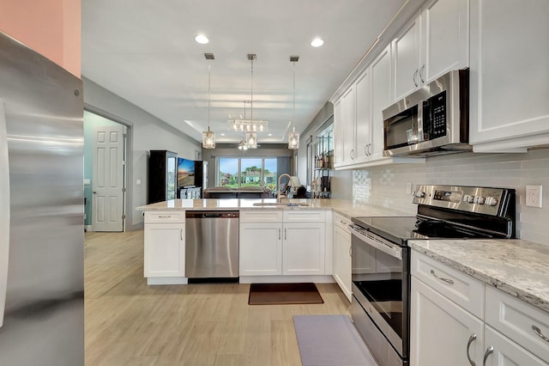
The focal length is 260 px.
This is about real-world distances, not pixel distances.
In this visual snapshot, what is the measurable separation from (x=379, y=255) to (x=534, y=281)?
0.88 metres

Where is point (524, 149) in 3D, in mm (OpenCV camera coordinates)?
(1243, -164, 1306)

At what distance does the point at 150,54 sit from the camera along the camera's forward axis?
3252mm

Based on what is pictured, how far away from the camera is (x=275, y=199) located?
3.93m

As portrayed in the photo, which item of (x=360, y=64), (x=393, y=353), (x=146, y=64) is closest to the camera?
(x=393, y=353)

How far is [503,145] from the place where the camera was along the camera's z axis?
120 centimetres

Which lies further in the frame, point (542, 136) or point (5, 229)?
point (542, 136)

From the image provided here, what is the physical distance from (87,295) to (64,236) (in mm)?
2224

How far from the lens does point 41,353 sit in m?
0.89

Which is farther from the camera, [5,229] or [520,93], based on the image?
[520,93]

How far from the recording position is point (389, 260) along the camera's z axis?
61.1 inches

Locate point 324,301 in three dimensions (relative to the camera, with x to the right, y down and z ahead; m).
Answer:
(0.50, 1.18, 2.60)

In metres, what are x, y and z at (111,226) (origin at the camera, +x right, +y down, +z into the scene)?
(-3.55, 0.95, 5.74)

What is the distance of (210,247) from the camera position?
2932 mm

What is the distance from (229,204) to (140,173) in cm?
381

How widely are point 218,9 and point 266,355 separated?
9.36 feet

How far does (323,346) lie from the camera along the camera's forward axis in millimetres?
1906

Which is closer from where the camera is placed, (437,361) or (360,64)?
(437,361)

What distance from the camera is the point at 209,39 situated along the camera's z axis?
114 inches

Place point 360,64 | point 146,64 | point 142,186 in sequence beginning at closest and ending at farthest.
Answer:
point 360,64 < point 146,64 < point 142,186

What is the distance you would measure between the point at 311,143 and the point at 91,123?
5.31 m

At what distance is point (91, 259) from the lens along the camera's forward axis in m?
3.88

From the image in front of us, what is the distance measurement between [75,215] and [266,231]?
2065 mm
